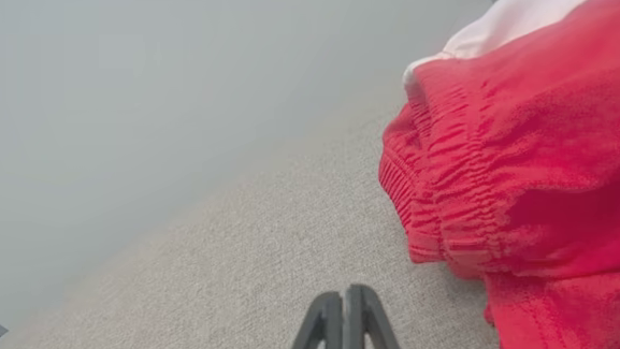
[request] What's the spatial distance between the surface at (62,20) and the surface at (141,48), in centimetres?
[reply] 9.5 cm.
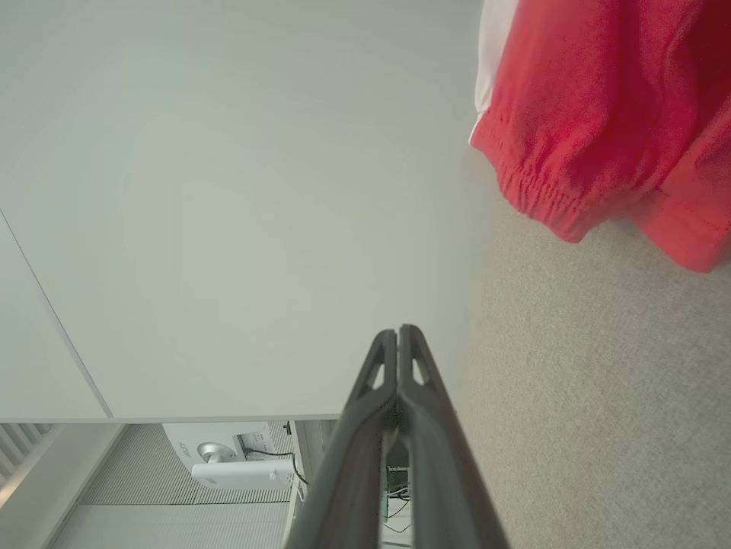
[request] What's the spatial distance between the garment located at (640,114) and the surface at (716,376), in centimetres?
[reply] 10.4 cm.
